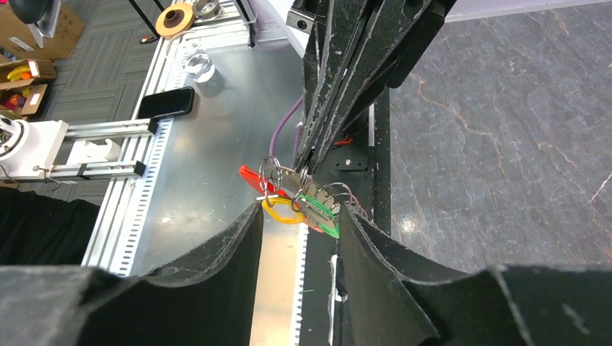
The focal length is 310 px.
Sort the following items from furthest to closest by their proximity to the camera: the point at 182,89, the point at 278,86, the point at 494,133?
the point at 182,89, the point at 278,86, the point at 494,133

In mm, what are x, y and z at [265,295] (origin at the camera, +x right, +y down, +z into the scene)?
(-66, 207, 527)

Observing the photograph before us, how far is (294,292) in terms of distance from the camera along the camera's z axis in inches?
20.32

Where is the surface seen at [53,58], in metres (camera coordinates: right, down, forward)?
(-1.970, -0.907, 2.409)

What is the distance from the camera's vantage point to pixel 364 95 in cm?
17.3

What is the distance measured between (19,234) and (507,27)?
1.20 m

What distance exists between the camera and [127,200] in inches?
26.70

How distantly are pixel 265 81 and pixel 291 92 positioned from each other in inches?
3.01

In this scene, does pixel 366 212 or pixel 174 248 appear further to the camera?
pixel 174 248

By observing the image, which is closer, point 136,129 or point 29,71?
point 136,129

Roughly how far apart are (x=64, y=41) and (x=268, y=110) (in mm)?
2606

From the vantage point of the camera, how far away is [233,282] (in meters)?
0.08

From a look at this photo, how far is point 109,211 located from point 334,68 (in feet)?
2.35

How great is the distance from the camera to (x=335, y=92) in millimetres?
134

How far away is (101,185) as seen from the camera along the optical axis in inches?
68.00

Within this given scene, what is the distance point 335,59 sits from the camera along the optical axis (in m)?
0.13

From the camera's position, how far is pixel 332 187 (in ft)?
1.88

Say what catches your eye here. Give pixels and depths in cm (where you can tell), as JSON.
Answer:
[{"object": "green-headed key", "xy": [318, 204], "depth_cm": 16.3}, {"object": "yellow ring", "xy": [281, 213]}, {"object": "keys", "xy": [289, 176], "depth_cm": 15.4}]
